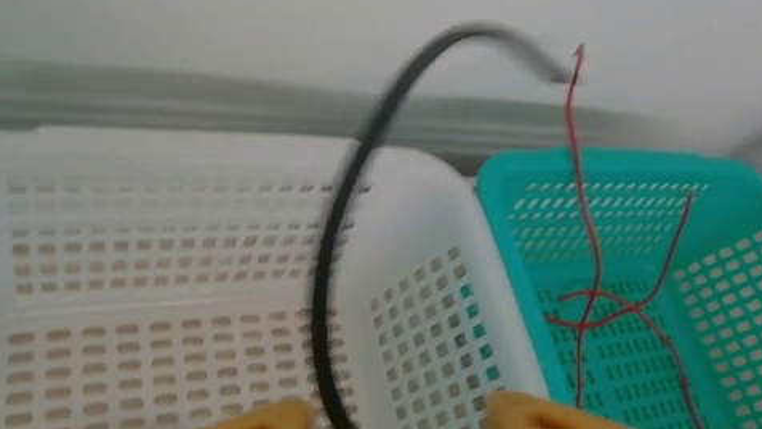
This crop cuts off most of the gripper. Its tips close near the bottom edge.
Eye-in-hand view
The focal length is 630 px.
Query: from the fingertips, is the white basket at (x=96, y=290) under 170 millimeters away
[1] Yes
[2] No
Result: 2
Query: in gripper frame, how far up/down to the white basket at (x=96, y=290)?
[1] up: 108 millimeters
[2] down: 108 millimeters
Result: 2
